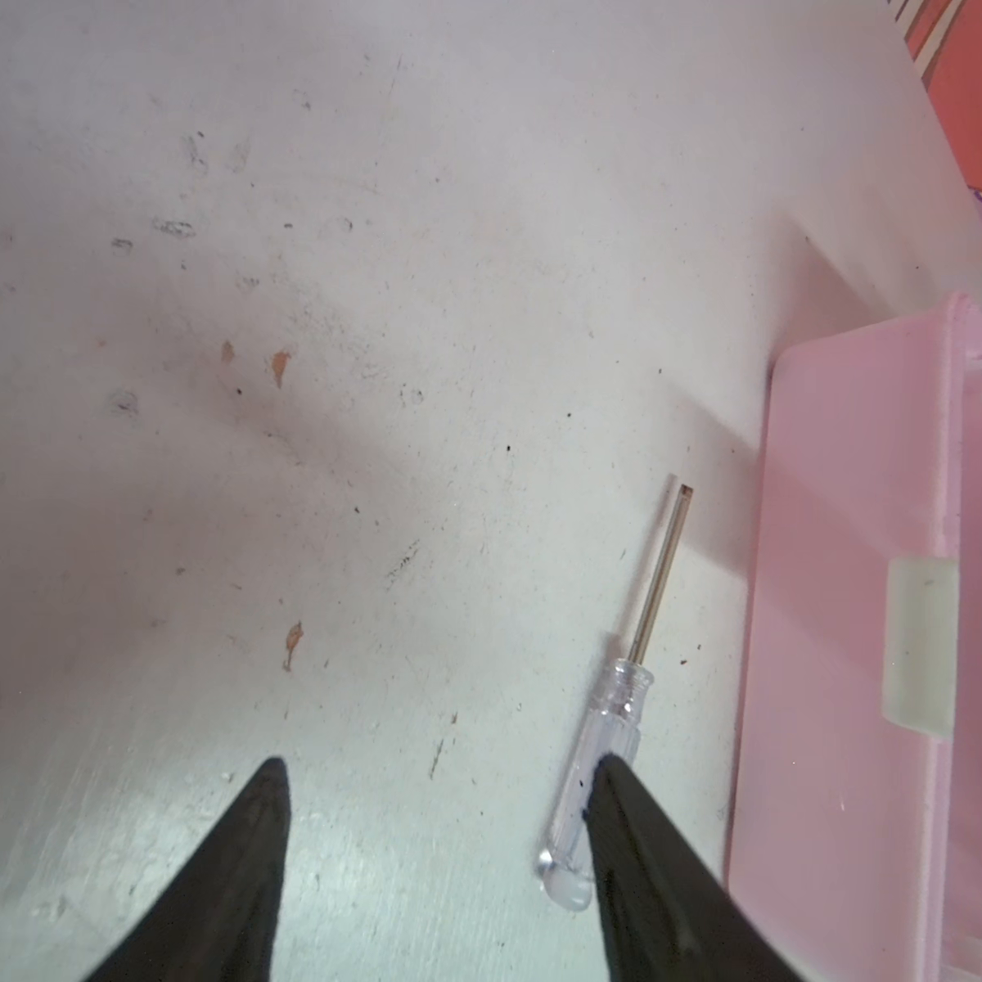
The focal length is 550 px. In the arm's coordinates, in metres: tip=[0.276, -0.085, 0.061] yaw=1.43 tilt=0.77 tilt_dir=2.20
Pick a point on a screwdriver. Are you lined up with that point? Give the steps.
Screwdriver: pixel (607, 734)
Where the gripper would land if lowered straight down: (307, 709)
Gap right in the image ≈ 0.104 m
Gap up in the image ≈ -0.026 m
Image right, in the arm's axes = (cos(yaw), sin(yaw)) = (cos(1.43), sin(1.43)) = (0.140, 0.990)
Image up, in the arm's axes = (-sin(yaw), cos(yaw)) = (-0.990, 0.140)
Move = gap right * image right + gap up * image up = 0.104 * (0.140, 0.990) + (-0.026) * (-0.990, 0.140) = (0.040, 0.099) m
Goal = tip + move = (0.276, -0.085) + (0.040, 0.099) = (0.316, 0.014) m
Distance to move = sqrt(0.040^2 + 0.099^2) = 0.107 m
Lined up (within 0.02 m)? 0.107 >= 0.02, so no
